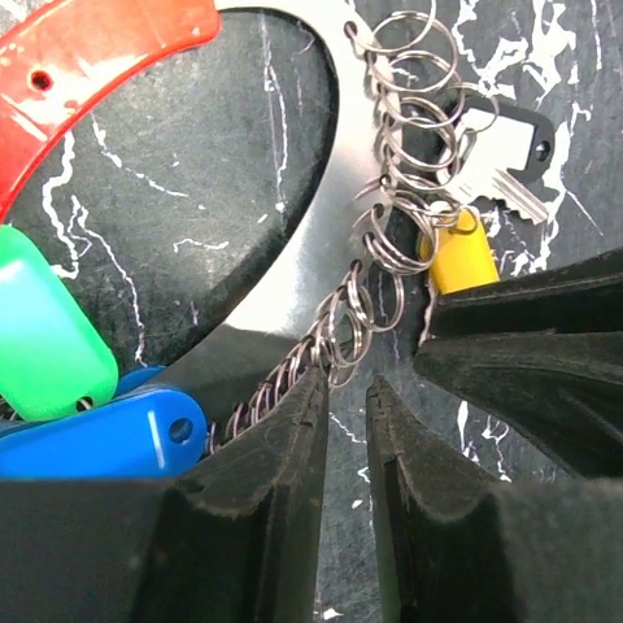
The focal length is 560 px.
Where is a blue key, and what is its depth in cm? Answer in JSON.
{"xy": [92, 443], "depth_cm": 11.6}
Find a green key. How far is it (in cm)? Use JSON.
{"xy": [27, 326], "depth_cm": 11.2}
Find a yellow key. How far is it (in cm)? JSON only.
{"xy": [457, 260], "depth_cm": 17.2}
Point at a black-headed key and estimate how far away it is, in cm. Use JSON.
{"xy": [501, 148], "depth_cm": 17.6}
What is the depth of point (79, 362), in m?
0.119
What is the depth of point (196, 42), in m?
0.114
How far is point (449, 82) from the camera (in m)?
0.159
